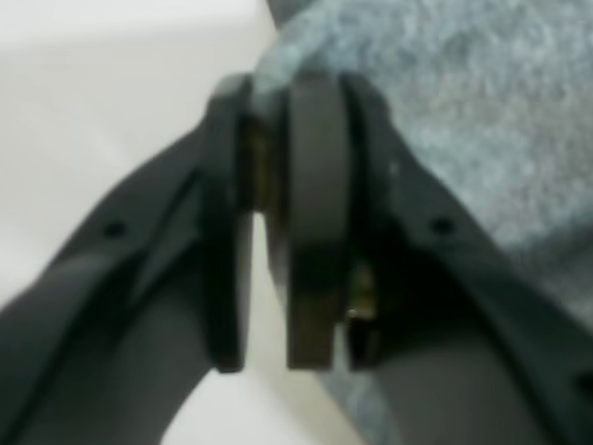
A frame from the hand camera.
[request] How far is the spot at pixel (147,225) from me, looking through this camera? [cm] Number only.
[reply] 8.7
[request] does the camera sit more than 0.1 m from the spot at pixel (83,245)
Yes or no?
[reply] No.
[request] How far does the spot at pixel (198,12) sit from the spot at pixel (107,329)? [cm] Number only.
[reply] 16.8
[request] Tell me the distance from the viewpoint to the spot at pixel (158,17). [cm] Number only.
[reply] 22.6
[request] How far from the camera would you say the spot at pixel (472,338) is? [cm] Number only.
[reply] 7.3
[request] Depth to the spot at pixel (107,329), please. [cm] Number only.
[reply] 7.4
